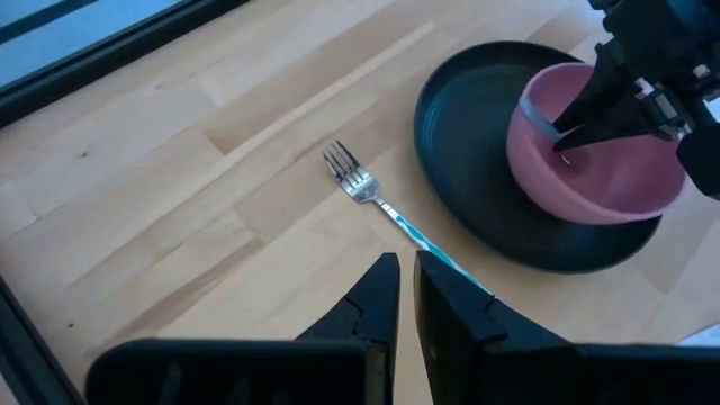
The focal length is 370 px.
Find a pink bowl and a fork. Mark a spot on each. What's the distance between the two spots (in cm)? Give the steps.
Pink bowl: pixel (595, 152), depth ≈ 34.8 cm
Fork: pixel (394, 215), depth ≈ 33.5 cm
Gap in the image plane ≈ 20.4 cm
Depth gap = 34.8 - 33.5 = 1.3 cm
Total distance = sqrt(gap in the image plane^2 + depth gap^2) = sqrt(20.4^2 + 1.3^2) = 20.4 cm
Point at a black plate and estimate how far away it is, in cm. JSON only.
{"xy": [473, 124], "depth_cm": 37.4}
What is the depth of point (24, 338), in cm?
26.0
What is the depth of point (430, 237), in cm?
33.4
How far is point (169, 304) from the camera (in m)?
0.29
